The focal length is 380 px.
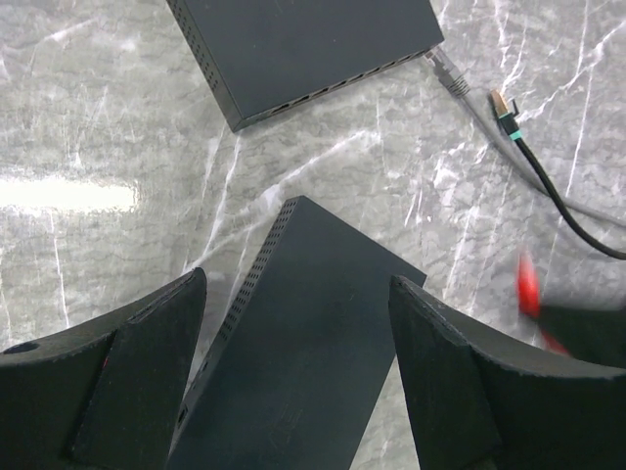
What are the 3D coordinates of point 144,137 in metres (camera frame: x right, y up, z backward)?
(-0.088, 0.053, -0.200)

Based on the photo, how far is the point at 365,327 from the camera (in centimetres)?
22.2

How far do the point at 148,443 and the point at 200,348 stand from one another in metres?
0.110

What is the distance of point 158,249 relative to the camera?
0.202 meters

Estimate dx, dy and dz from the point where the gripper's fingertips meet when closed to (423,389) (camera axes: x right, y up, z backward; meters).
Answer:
(0.037, -0.024, 0.044)

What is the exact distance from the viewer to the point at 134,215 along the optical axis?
0.197m

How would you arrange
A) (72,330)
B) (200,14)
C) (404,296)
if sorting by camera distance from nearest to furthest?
(72,330), (404,296), (200,14)

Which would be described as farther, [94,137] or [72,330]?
[94,137]

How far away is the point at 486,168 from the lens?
30.5 centimetres

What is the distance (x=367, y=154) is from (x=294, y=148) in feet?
0.172

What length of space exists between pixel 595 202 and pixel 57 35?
441 mm

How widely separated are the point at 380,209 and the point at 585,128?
0.253 m

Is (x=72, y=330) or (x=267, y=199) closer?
(x=72, y=330)

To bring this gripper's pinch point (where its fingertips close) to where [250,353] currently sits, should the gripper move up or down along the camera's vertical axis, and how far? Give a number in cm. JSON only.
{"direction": "down", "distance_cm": 4.1}

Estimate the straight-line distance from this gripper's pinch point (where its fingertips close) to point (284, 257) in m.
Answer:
0.054

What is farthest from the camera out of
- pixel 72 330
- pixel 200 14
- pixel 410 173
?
pixel 410 173

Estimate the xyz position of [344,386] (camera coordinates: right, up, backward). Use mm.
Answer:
(19, -84, -215)

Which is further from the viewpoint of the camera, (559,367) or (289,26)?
(289,26)

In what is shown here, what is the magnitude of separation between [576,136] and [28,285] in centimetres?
43.8

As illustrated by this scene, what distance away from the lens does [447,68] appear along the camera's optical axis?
291 millimetres

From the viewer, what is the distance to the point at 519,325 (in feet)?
1.032

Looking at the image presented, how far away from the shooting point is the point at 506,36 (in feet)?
1.052

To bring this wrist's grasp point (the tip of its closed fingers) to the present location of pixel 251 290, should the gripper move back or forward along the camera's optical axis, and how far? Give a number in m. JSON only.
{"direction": "forward", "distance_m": 0.048}

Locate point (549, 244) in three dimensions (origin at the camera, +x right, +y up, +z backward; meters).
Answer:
(0.209, -0.006, -0.333)

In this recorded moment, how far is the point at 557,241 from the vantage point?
0.338 meters

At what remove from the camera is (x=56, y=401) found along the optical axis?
6.4cm

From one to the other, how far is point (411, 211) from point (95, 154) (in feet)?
0.649
